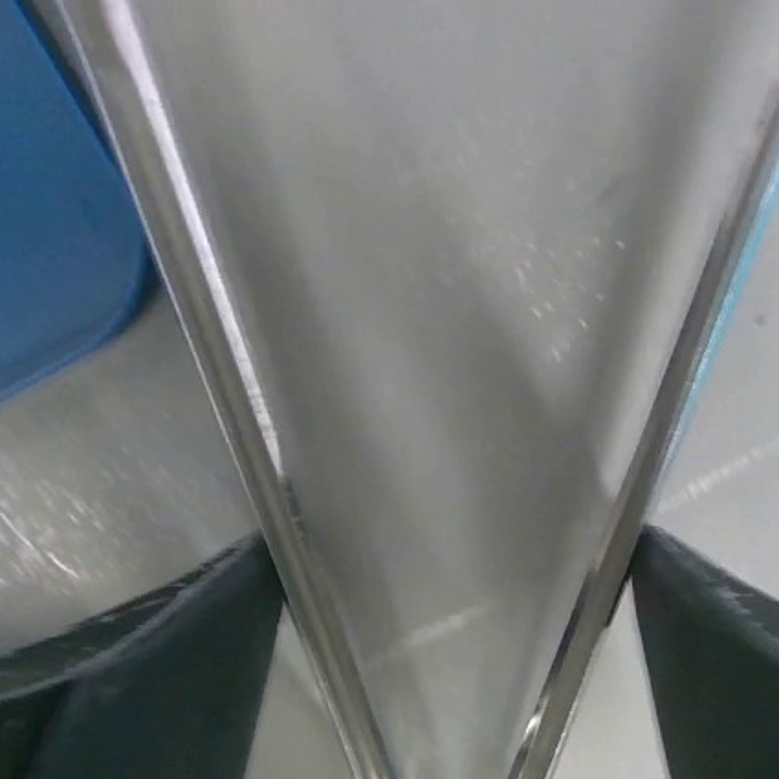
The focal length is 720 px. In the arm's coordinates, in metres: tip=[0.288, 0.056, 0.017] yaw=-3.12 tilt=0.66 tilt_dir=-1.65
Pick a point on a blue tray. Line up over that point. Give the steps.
Blue tray: pixel (17, 242)
Where the gripper would land: (454, 533)
Gap right in the picture ≈ -0.081 m
Gap up in the picture ≈ 0.060 m
Picture right, in the arm's axes = (cos(yaw), sin(yaw)) = (cos(-3.12), sin(-3.12)) = (-1.000, -0.022)
Picture up, in the arm's axes = (-sin(yaw), cos(yaw)) = (0.022, -1.000)
Move = gap right × picture right + gap up × picture up = -0.081 × (-1.000, -0.022) + 0.060 × (0.022, -1.000) = (0.082, -0.058) m
Goal = tip + move = (0.288, 0.056) + (0.082, -0.058) = (0.370, -0.002) m
Length of the move = √(0.082² + (-0.058)²) = 0.100 m
Lined up before moving (within 0.02 m)? 0.100 ≥ 0.02, so no
